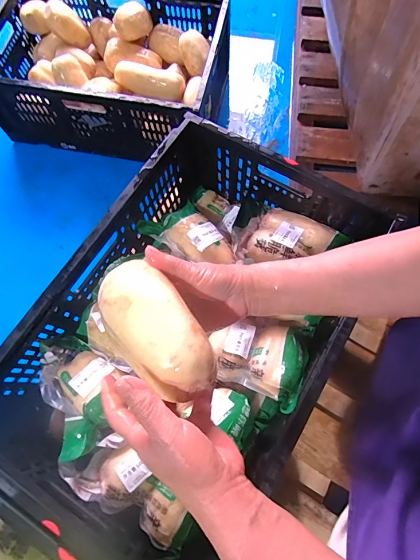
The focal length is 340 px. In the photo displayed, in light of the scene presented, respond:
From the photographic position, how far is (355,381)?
2.114 feet

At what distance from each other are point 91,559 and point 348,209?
588 millimetres

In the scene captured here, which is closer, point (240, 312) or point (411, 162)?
point (240, 312)

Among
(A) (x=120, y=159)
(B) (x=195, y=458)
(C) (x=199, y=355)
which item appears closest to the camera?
(B) (x=195, y=458)

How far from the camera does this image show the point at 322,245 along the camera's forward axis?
0.577 m

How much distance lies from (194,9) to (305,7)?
388mm

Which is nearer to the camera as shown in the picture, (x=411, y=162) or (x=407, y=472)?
(x=407, y=472)

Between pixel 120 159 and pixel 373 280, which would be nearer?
pixel 373 280

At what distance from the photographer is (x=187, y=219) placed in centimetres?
60.6

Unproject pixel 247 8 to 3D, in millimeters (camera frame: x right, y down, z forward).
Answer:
(149, -1046, 1295)

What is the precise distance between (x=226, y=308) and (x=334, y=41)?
27.77 inches

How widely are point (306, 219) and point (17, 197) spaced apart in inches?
34.36

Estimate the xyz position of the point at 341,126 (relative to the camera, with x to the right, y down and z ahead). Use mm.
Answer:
(364, -422, 913)

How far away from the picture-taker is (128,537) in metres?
0.447

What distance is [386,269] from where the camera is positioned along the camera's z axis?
1.038 feet

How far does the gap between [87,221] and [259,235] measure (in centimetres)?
61.8

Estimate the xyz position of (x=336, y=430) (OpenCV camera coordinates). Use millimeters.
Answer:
(239, 284, 625)

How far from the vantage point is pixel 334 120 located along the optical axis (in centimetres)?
91.1

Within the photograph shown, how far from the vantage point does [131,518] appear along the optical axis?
48.1 centimetres

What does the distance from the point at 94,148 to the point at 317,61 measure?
71.8cm

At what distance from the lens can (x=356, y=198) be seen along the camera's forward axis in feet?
1.701

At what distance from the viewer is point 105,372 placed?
20.42 inches

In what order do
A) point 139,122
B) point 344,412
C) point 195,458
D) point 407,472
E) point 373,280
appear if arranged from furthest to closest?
point 139,122 → point 344,412 → point 407,472 → point 373,280 → point 195,458
